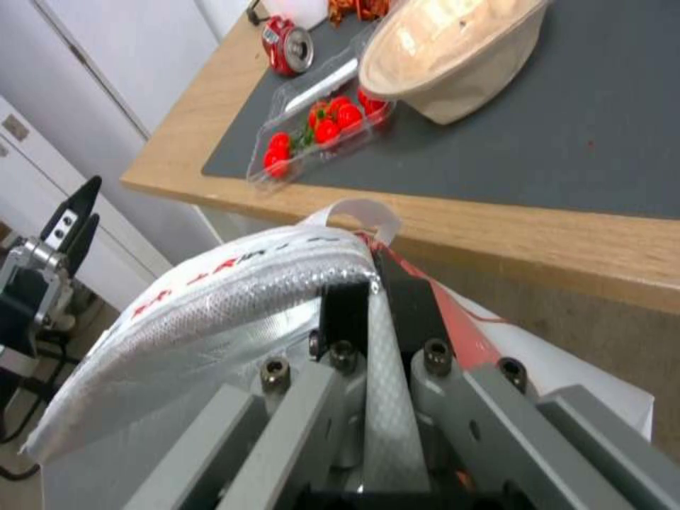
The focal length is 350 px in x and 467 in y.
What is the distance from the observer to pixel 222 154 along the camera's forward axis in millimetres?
580

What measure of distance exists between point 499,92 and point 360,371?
0.30m

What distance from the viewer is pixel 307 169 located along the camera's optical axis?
42.2cm

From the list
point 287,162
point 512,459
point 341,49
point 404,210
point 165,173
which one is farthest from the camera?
point 165,173

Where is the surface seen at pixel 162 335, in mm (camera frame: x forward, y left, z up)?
(130, 68, -23)

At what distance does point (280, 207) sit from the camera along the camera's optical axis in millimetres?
429

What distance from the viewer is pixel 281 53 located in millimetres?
570

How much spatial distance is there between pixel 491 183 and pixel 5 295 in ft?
1.29

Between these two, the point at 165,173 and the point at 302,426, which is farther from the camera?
the point at 165,173

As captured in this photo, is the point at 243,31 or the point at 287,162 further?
the point at 243,31

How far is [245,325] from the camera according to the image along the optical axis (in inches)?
5.19

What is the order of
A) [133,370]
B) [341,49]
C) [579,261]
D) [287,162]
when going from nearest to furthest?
[133,370], [579,261], [287,162], [341,49]

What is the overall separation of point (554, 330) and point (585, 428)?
0.98 m

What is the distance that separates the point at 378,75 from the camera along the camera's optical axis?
1.137ft

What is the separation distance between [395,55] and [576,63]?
166 mm

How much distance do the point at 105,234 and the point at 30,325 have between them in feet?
3.23

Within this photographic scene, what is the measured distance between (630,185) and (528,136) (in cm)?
8.2

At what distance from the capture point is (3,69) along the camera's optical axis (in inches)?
36.57

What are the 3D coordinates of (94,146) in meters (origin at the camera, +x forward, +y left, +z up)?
(1.108, 0.806, 0.270)

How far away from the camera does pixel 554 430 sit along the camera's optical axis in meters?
0.07

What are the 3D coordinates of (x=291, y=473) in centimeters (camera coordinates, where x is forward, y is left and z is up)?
(6.3, 0.9, -3.0)

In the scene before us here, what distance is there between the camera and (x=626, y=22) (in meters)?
0.30

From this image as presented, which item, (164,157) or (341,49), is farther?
(164,157)
